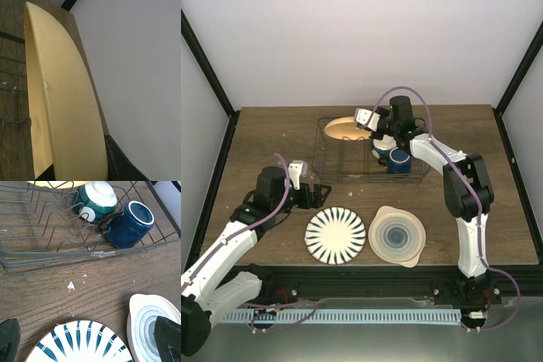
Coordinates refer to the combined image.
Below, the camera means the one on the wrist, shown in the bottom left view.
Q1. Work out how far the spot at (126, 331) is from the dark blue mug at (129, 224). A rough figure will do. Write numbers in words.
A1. Twenty-three centimetres

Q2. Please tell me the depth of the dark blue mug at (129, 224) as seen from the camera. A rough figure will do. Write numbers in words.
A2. Thirty-two centimetres

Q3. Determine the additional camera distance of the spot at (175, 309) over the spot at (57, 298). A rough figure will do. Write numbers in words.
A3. Eleven centimetres

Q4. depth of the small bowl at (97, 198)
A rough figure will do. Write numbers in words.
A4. Thirty-four centimetres

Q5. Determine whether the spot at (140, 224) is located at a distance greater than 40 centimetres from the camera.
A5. Nope

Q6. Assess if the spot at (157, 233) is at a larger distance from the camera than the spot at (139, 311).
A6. Yep

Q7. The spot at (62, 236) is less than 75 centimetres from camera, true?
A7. Yep

